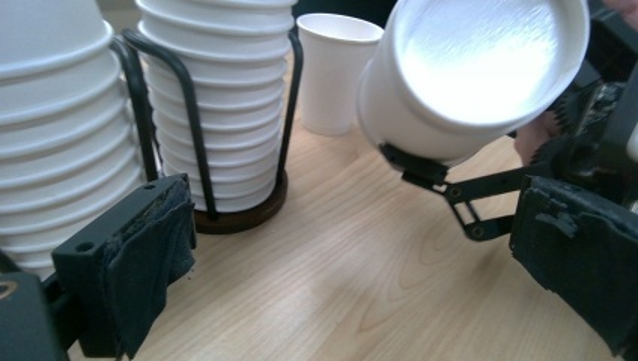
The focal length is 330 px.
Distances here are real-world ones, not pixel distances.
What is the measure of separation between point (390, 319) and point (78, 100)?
0.200 m

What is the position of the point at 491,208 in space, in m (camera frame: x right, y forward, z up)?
(0.162, 0.306, -0.026)

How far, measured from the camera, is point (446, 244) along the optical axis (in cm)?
26.4

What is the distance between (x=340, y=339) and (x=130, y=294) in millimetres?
154

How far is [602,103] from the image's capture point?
143 millimetres

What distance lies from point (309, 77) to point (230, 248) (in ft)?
0.617

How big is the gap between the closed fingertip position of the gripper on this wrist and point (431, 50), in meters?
0.065

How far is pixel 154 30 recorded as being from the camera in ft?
0.554

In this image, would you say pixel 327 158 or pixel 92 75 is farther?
pixel 327 158

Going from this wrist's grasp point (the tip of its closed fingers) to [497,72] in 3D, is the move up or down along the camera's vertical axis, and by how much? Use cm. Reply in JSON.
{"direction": "up", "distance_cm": 4.8}

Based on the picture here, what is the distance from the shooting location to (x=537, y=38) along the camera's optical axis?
11.9 centimetres

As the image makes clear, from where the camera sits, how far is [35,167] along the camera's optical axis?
0.125 meters

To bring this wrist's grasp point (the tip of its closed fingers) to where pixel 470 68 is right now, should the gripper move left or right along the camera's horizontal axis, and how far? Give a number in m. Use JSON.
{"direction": "right", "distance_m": 0.047}

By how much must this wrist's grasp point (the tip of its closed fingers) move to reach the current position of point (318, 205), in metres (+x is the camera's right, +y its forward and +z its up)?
(-0.010, 0.165, -0.014)

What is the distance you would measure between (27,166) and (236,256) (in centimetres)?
13.1

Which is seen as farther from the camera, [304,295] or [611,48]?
[304,295]

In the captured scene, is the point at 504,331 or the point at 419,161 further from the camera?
the point at 504,331

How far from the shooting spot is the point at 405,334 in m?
0.200

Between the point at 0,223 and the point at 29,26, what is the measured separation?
8.1 cm

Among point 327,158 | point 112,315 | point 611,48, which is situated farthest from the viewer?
point 327,158

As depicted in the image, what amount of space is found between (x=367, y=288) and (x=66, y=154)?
184 mm

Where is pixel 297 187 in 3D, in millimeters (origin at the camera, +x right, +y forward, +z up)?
(-20, 293, -6)

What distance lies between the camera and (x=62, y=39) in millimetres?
116

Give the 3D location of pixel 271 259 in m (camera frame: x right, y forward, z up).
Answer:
(-0.033, 0.230, -0.056)

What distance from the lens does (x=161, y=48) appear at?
16.5cm

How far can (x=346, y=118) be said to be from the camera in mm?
359

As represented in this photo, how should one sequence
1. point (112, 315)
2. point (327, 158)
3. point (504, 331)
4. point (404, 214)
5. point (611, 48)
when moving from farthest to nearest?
point (327, 158), point (404, 214), point (504, 331), point (611, 48), point (112, 315)
